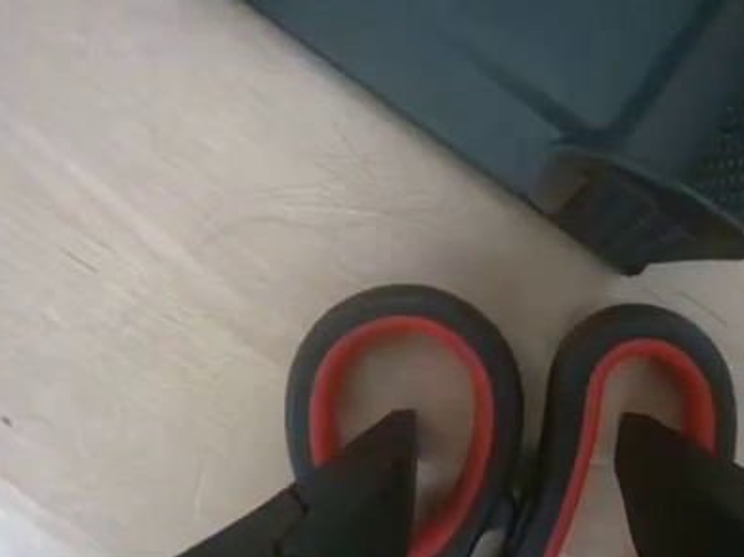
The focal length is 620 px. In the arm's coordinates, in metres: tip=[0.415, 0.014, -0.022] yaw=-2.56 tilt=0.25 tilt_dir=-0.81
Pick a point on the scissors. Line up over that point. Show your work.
Scissors: pixel (514, 430)
Spot straight below the gripper: (525, 447)
Offset right in the picture: about -0.002 m
Offset up in the picture: about 0.007 m
Picture right, in the arm's axes = (cos(yaw), sin(yaw)) = (cos(-2.56), sin(-2.56)) = (-0.836, -0.549)
Picture up, in the arm's axes = (-sin(yaw), cos(yaw)) = (0.549, -0.836)
Move = offset right * picture right + offset up * picture up = -0.002 * (-0.836, -0.549) + 0.007 * (0.549, -0.836) = (0.006, -0.005) m
New position = tip + move = (0.415, 0.014) + (0.006, -0.005) = (0.421, 0.009) m
Length of the move = sqrt(0.006^2 + (-0.005)^2) = 0.008 m
Lined up already (within 0.02 m)? 0.008 < 0.02, so yes
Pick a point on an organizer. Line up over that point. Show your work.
Organizer: pixel (678, 115)
Spot straight below the gripper: (525, 447)
Offset right in the picture: about 0.020 m
Offset up in the picture: about 0.053 m
Picture right, in the arm's axes = (cos(yaw), sin(yaw)) = (cos(-2.56), sin(-2.56)) = (-0.836, -0.549)
Picture up, in the arm's axes = (-sin(yaw), cos(yaw)) = (0.549, -0.836)
Move = offset right * picture right + offset up * picture up = 0.020 * (-0.836, -0.549) + 0.053 * (0.549, -0.836) = (0.012, -0.055) m
New position = tip + move = (0.415, 0.014) + (0.012, -0.055) = (0.427, -0.041) m
Length of the move = sqrt(0.012^2 + (-0.055)^2) = 0.056 m
Lined up already (within 0.02 m)? 0.056 >= 0.02, so no
